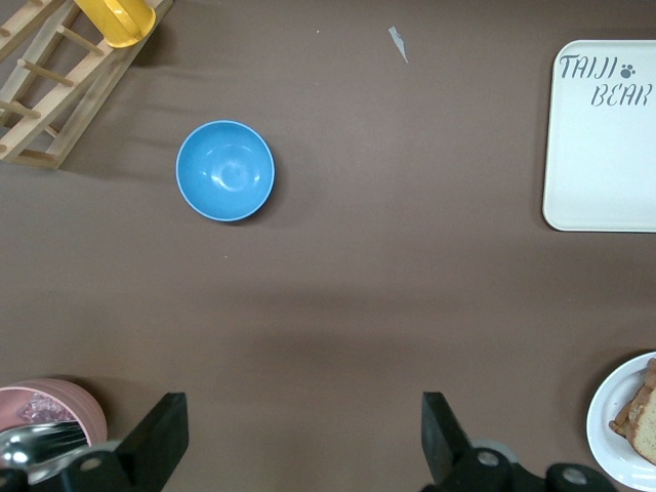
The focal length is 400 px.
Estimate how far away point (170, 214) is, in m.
0.597
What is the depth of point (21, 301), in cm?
62.0
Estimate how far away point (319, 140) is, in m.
0.579
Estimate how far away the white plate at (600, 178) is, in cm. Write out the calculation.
Actual size ≈ 26.5 cm
Edge pixels: (599, 41), (599, 230)
Size in pixels = 230 - 41 = 189 px
Distance = focal length * actual size / size in pixels = 400 * 26.5 / 189 = 56.1 cm
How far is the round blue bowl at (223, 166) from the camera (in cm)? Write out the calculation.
Actual size ≈ 13.7 cm
Edge pixels: (225, 120), (225, 220)
Size in pixels = 220 - 120 = 100 px
Distance = focal length * actual size / size in pixels = 400 * 13.7 / 100 = 54.8 cm
